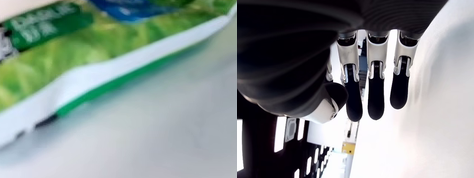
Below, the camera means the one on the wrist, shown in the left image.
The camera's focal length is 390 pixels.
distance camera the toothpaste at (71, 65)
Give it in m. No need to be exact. 0.10 m.
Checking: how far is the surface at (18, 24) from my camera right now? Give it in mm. 98 mm.
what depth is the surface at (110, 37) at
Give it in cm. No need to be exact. 10 cm.
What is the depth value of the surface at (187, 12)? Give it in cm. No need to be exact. 11 cm.
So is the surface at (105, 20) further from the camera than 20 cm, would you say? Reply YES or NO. NO.
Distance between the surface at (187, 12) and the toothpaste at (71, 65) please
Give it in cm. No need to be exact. 4 cm.
